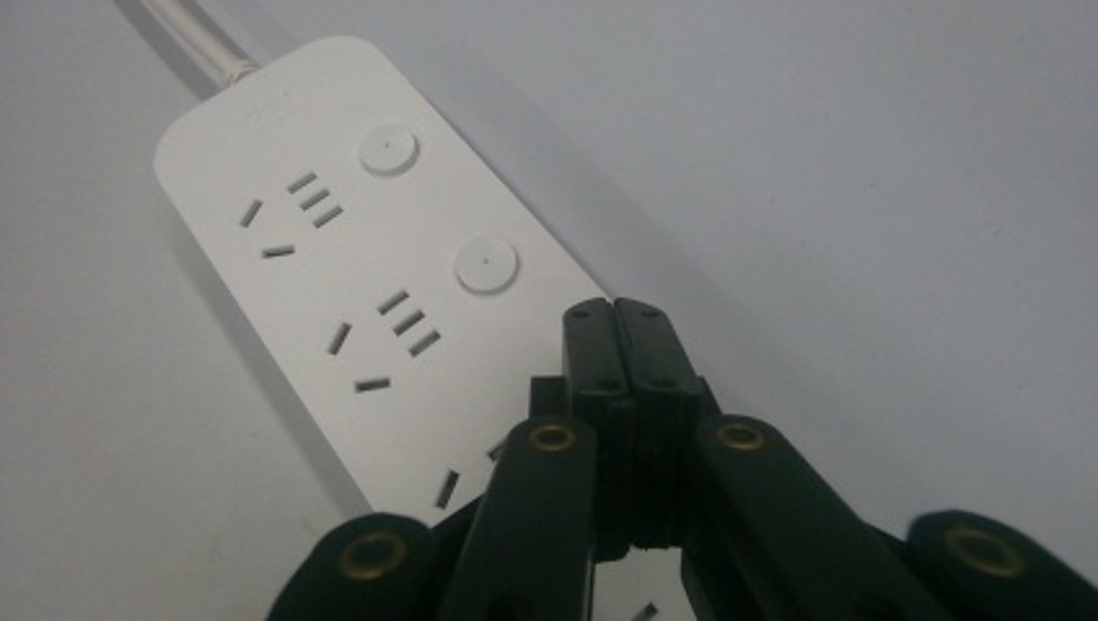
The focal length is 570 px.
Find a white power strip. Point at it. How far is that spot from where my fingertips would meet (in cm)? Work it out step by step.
Where the fingertips would meet: at (592, 343), depth ≈ 11.2 cm
White power strip: at (350, 260), depth ≈ 13.2 cm
Ahead = object depth − fingertip depth = 13.2 − 11.2 = 2.0 cm
Right of the fingertips ≈ -5.5 cm
Down from the fingertips ≈ -1.8 cm
Straight-line distance = √(ahead² + right² + down²) = √(2.0² + (-5.5)² + (-1.8)²) = 6.1 cm
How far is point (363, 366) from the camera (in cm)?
12.3
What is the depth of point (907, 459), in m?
0.145
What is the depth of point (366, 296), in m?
0.129
